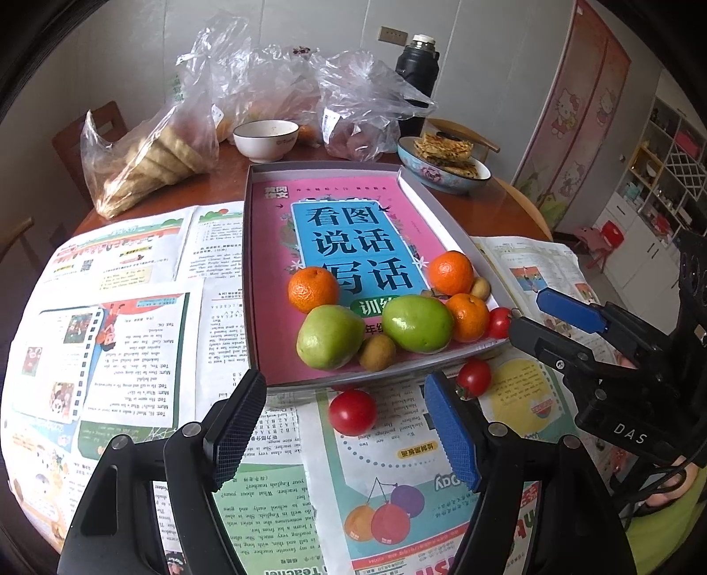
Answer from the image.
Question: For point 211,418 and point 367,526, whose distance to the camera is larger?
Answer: Point 367,526.

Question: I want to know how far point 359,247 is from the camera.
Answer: 0.276 metres.

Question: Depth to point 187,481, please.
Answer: 0.050 metres.

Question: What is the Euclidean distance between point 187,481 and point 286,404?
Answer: 0.129 metres.

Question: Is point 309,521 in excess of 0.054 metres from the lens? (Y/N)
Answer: Y.

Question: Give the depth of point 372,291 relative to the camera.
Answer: 0.244 metres.

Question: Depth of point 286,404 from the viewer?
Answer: 0.176 metres.

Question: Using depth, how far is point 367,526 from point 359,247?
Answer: 0.246 metres.

